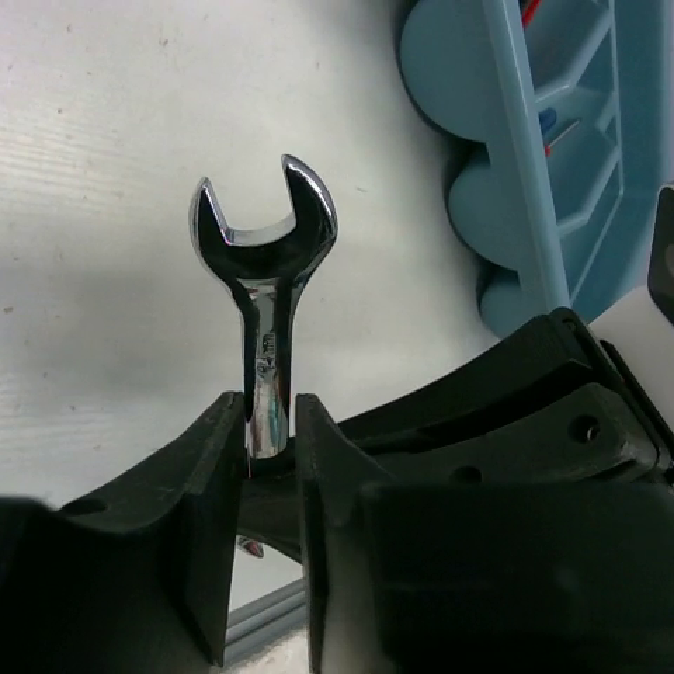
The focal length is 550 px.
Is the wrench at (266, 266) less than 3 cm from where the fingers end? No.
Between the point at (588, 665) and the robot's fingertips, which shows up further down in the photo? The point at (588, 665).
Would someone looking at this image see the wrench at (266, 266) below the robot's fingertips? No.
